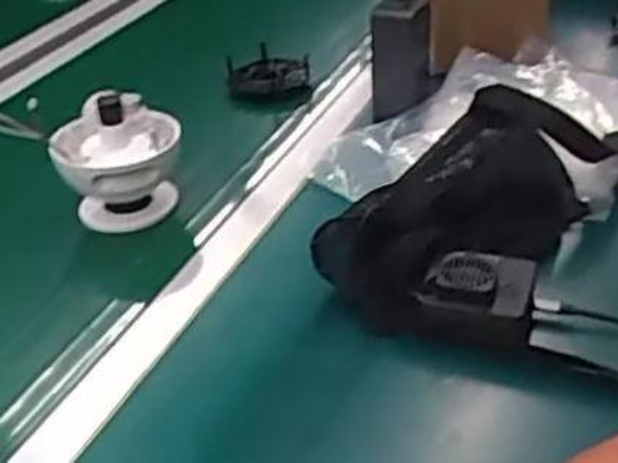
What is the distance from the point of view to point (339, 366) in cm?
64.4

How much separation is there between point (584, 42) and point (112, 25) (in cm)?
65.9

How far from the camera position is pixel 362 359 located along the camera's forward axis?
642 millimetres

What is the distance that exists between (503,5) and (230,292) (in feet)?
1.696

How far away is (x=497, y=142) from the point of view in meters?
0.747

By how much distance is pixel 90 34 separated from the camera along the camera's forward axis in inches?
48.84

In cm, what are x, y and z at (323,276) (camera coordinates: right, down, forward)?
(1.1, 3.4, 66.2)

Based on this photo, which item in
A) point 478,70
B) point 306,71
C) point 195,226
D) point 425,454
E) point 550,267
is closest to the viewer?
point 425,454

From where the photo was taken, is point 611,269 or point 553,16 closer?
point 611,269

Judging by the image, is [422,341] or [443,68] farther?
[443,68]

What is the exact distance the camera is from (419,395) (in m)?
0.626

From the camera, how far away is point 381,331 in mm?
644

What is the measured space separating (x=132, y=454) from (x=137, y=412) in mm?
30

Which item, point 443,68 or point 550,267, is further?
point 443,68

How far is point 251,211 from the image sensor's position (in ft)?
2.751

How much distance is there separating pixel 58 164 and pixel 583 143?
46.4cm

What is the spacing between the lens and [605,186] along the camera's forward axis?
0.798 m

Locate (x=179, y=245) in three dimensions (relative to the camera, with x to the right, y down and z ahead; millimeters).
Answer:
(-127, 14, 851)

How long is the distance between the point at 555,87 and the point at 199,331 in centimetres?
50.2

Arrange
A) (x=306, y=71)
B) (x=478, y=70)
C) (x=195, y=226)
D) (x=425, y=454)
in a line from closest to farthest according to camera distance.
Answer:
(x=425, y=454) < (x=195, y=226) < (x=478, y=70) < (x=306, y=71)

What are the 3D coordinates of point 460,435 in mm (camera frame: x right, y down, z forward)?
(105, 141, 608)

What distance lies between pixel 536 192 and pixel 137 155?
35.4 centimetres

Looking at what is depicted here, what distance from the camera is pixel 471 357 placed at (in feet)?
2.058
